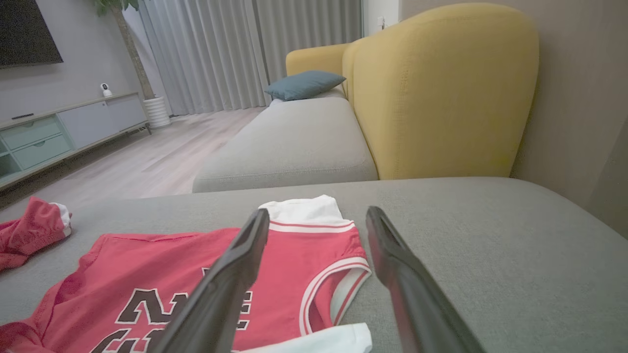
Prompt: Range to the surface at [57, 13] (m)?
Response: 2.17 metres

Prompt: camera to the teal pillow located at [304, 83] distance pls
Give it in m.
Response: 1.68 metres

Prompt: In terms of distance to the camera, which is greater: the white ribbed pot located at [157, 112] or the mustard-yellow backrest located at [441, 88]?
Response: the white ribbed pot

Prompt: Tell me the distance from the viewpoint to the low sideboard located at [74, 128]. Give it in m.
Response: 2.02 metres

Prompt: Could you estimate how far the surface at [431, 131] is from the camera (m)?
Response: 0.54 metres

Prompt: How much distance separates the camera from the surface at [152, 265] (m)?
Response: 0.31 metres

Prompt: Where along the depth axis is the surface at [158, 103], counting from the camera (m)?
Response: 3.09 metres

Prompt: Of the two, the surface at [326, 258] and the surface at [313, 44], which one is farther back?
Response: the surface at [313, 44]

